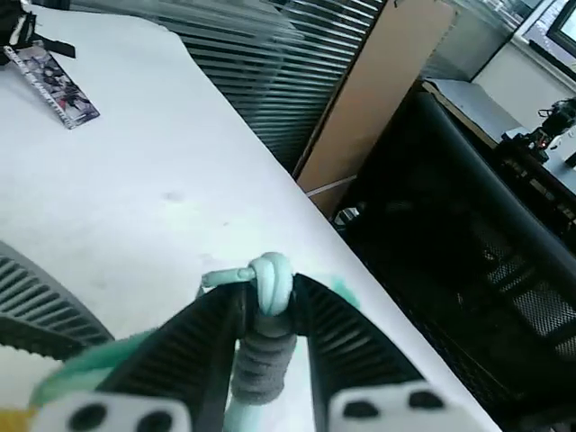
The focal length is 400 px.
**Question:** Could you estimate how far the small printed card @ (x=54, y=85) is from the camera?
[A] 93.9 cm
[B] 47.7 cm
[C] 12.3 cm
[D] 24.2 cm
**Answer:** [B]

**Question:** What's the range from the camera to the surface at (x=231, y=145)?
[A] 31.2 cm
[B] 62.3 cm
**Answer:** [B]

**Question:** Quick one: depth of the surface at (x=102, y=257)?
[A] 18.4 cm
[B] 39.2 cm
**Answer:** [B]

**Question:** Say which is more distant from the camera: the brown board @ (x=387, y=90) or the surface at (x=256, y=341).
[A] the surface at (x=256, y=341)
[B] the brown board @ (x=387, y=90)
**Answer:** [B]

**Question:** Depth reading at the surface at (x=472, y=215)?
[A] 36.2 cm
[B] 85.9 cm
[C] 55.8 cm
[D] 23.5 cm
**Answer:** [C]

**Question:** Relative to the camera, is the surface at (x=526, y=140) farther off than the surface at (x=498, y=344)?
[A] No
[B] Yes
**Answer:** [B]

